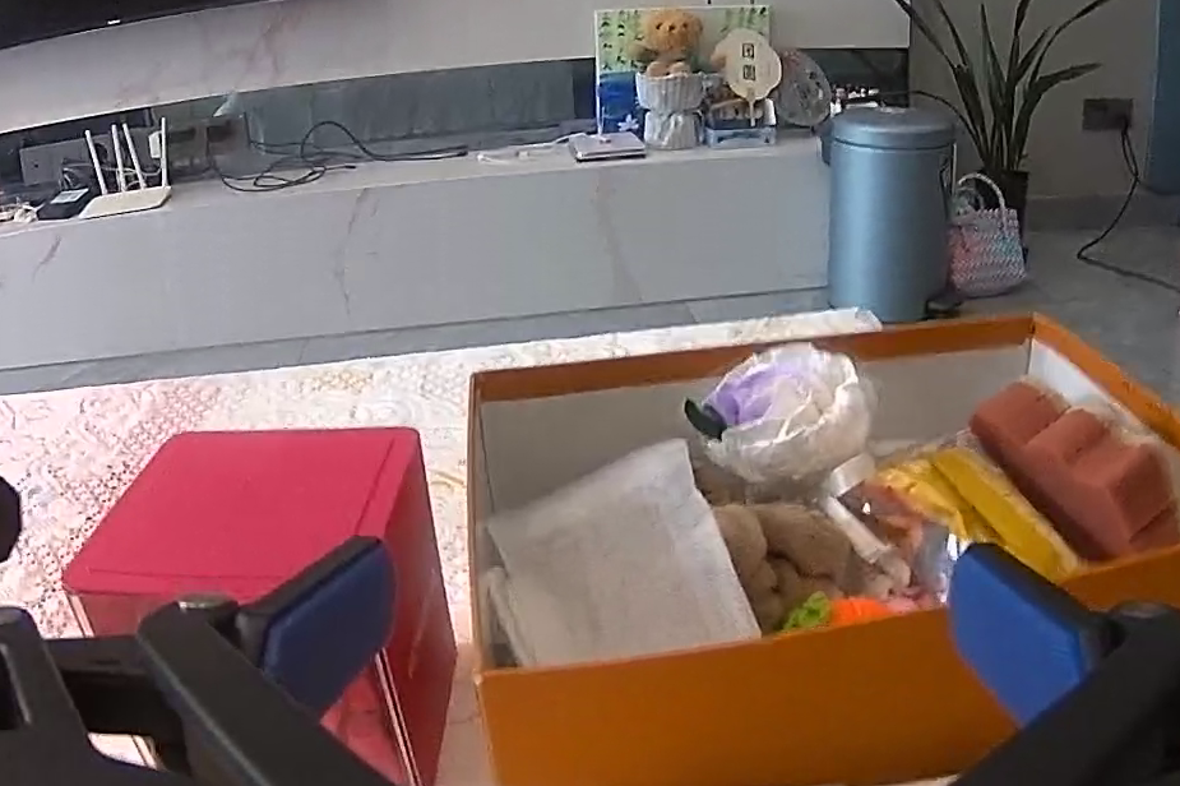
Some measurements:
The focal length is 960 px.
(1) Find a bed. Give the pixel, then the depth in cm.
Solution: No bed in this image
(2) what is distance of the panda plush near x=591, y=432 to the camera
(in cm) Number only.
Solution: Not in the image
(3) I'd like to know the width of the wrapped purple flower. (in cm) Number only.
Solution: 7.0
